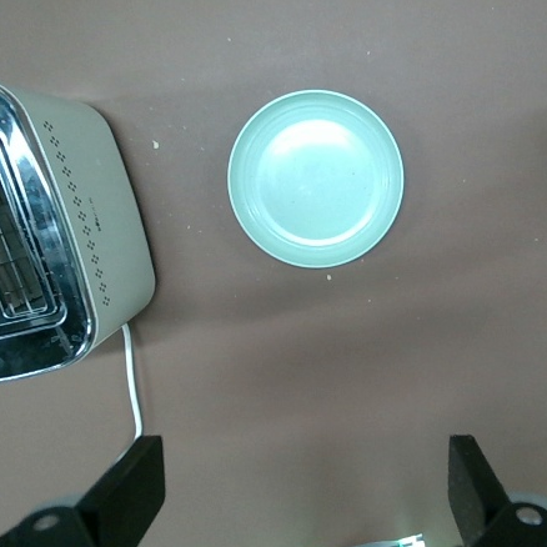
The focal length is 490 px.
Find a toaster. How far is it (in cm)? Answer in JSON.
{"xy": [30, 175], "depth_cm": 38.3}
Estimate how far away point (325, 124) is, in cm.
54.8
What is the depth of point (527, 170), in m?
0.58
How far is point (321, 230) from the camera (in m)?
0.57
